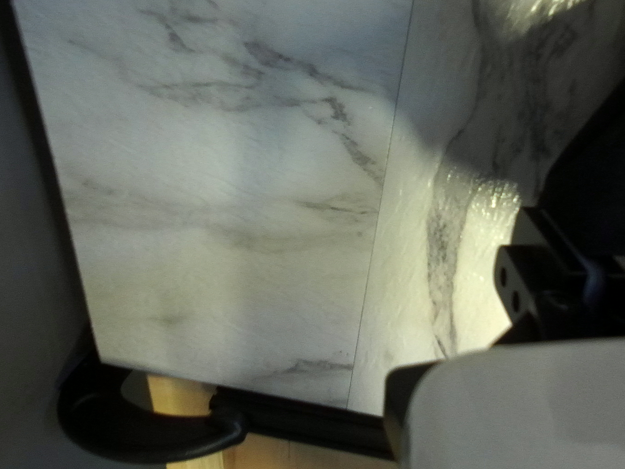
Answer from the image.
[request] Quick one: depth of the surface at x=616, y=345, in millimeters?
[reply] 73 mm
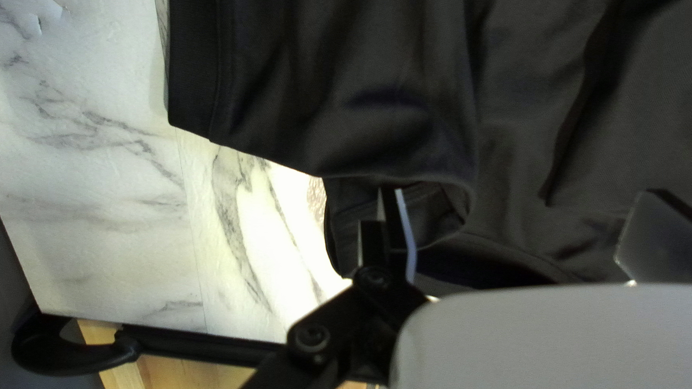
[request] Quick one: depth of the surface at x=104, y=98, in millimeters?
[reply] 257 mm
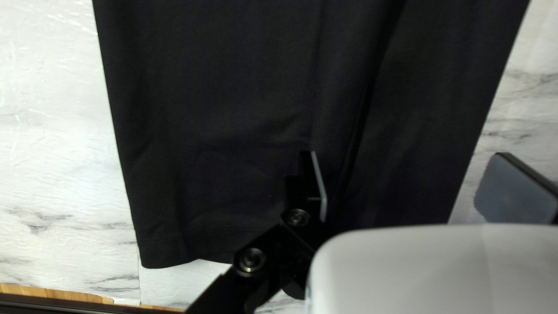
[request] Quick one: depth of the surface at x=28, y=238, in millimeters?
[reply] 242 mm
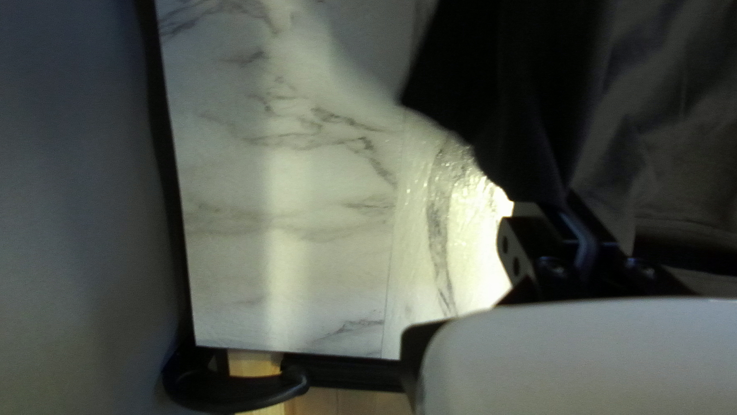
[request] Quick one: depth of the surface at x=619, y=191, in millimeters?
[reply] 279 mm
